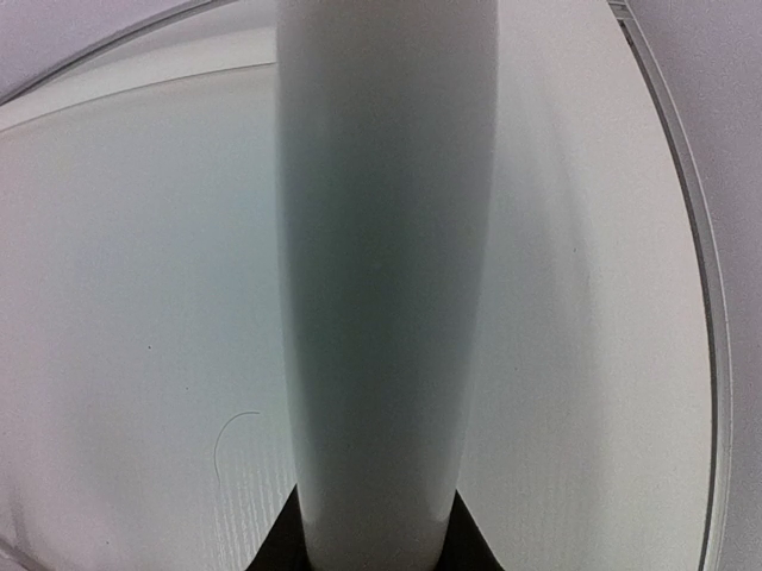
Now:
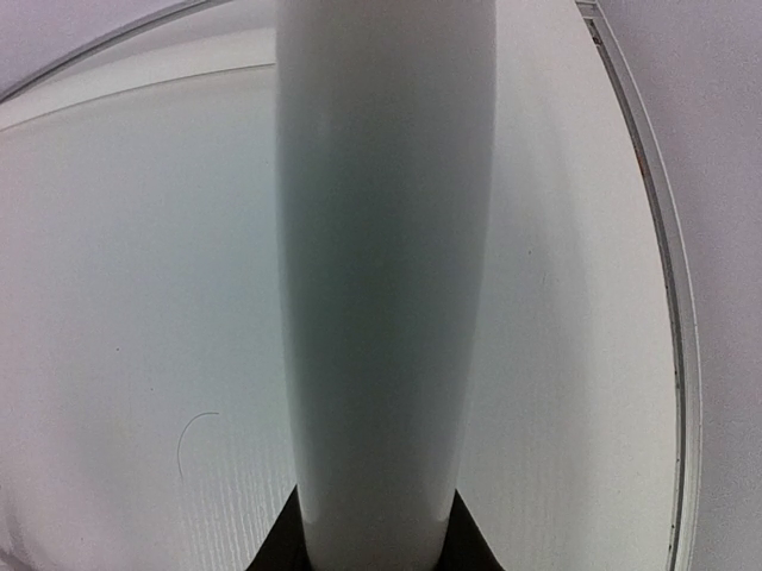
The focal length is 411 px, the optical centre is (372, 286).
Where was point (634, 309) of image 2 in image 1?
[670, 310]
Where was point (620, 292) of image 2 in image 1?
[658, 292]
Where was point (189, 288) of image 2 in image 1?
[228, 287]
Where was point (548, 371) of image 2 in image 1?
[590, 370]
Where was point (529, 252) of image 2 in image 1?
[571, 253]
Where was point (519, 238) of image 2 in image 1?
[562, 239]
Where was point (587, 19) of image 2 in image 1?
[619, 20]
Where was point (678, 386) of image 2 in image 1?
[712, 382]
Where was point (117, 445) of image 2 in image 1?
[149, 446]
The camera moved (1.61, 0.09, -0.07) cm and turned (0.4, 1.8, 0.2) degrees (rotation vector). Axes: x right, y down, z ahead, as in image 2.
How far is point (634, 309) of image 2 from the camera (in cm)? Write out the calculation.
In image 1: (670, 310)
Lens distortion: too large to triangulate
Estimated depth ≈ 17.7 cm
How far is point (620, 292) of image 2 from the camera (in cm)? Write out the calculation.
In image 1: (658, 292)
Lens distortion: too large to triangulate
Estimated depth ≈ 17.9 cm
